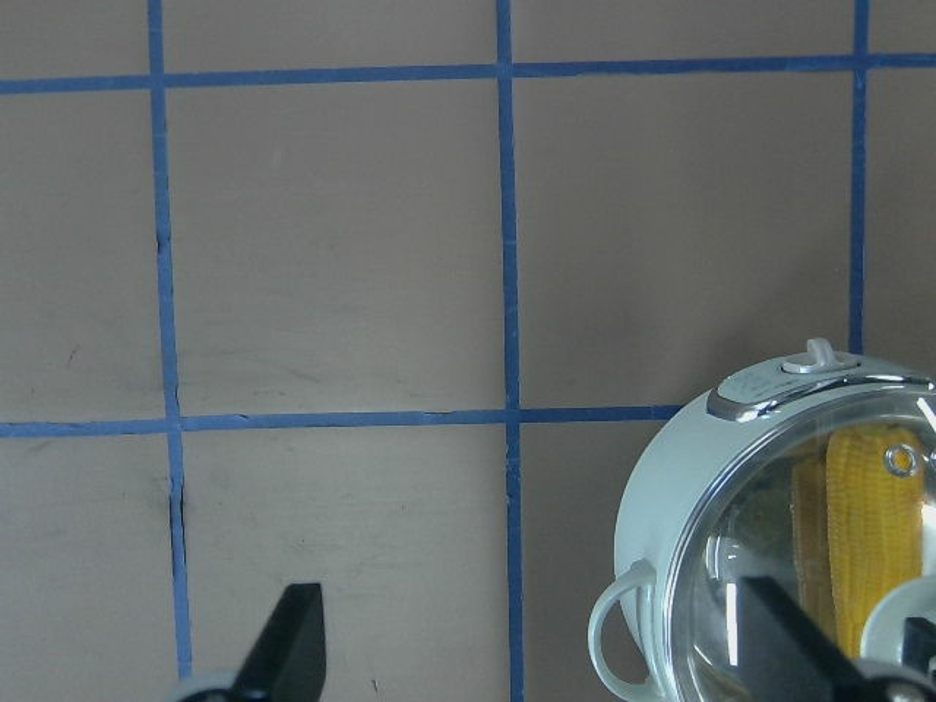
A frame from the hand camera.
Right or left: which way to slide the gripper toward the lid at pixel column 824, row 508?
=> right
Camera distance of the lid at pixel column 824, row 508, in m?
=> 0.410 metres
